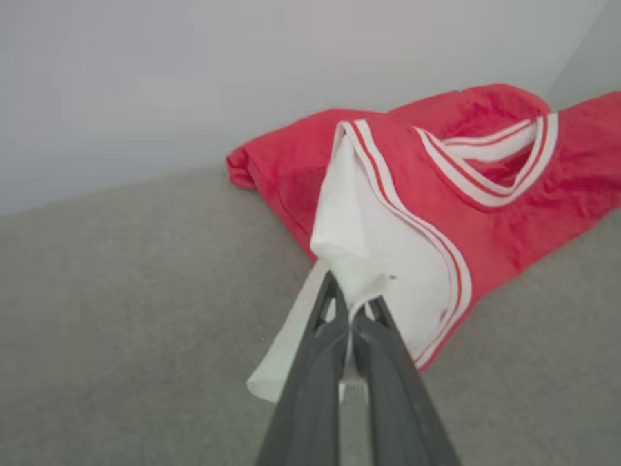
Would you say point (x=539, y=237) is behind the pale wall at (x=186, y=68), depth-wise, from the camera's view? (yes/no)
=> No.
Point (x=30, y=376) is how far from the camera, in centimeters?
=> 22.5 centimeters.
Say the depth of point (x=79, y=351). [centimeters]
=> 23.4 centimeters.
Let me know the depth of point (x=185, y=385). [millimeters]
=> 219 millimeters.
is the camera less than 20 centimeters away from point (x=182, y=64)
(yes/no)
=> No.
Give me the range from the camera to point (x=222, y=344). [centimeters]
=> 23.5 centimeters.
